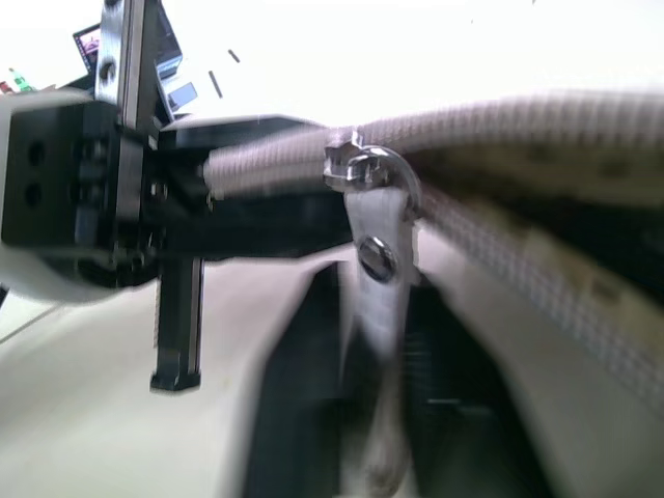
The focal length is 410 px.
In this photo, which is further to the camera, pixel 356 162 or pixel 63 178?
pixel 63 178

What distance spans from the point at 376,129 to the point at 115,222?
67mm

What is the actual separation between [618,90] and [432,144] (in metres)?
0.032

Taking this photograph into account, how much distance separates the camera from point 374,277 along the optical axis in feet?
0.234

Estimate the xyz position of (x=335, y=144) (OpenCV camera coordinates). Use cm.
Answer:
(0.1, -1.8, 7.0)

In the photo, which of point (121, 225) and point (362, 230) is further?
point (121, 225)

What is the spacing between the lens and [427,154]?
65 mm

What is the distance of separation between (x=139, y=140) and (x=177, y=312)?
53mm

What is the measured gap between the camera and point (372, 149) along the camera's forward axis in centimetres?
6.7

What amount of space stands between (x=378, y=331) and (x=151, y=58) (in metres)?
0.097

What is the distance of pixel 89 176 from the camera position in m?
0.095

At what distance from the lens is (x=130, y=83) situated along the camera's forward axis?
0.346ft

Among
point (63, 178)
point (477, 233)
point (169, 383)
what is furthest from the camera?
point (169, 383)

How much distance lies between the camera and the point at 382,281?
7.1 centimetres

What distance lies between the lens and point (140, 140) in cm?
10.5

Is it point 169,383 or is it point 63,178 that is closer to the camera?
point 63,178

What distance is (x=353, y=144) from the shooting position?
68mm

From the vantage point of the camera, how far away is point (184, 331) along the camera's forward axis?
0.131m

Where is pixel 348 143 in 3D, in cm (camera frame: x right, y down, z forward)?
(0.3, -1.8, 6.8)

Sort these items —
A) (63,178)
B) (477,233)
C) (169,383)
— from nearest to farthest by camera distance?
(477,233), (63,178), (169,383)

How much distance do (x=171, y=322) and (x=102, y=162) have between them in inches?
2.17

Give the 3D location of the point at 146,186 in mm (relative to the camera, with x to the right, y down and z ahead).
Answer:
(-48, -17, 108)

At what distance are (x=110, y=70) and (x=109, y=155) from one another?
0.091 ft
